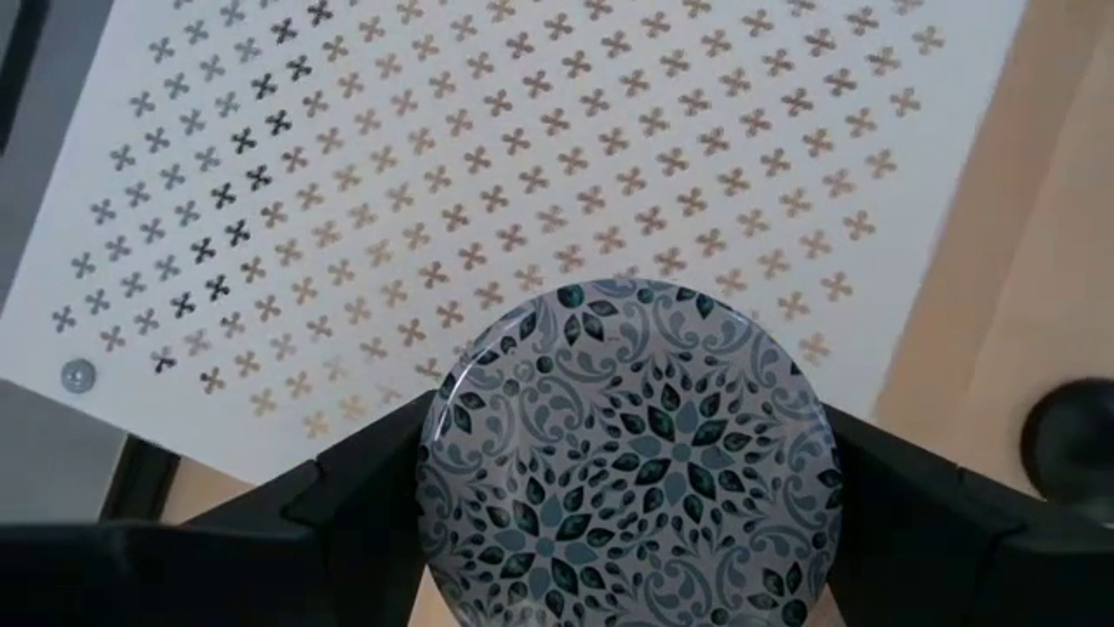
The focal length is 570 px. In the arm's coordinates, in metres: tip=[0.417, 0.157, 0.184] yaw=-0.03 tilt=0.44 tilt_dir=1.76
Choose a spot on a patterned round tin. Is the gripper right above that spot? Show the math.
Patterned round tin: at (629, 472)
Where the gripper would land: (614, 417)
Offset right in the picture ≈ 0.003 m
Offset up in the picture ≈ -0.005 m
Picture right, in the arm's axes = (cos(yaw), sin(yaw)) = (cos(-0.03), sin(-0.03)) = (1.000, -0.030)
Picture up, in the arm's axes = (-sin(yaw), cos(yaw)) = (0.030, 1.000)
Move = offset right * picture right + offset up * picture up = 0.003 * (1.000, -0.030) + (-0.005) * (0.030, 1.000) = (0.003, -0.005) m
Goal = tip + move = (0.417, 0.157) + (0.003, -0.005) = (0.420, 0.152) m
Length of the move = sqrt(0.003^2 + (-0.005)^2) = 0.006 m
Lined up (within 0.02 m)? 0.006 < 0.02, so yes
